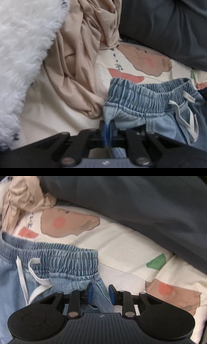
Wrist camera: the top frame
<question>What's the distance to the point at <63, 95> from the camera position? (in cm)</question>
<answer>16.0 centimeters</answer>
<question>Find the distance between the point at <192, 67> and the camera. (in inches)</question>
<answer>18.1 inches</answer>
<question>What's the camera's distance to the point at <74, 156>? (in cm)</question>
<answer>5.9 centimeters</answer>
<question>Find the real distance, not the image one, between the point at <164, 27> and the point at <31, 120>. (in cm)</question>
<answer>38.7 centimeters</answer>
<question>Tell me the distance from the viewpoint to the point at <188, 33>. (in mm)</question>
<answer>325 millimeters</answer>
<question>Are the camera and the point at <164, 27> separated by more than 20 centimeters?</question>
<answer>Yes</answer>
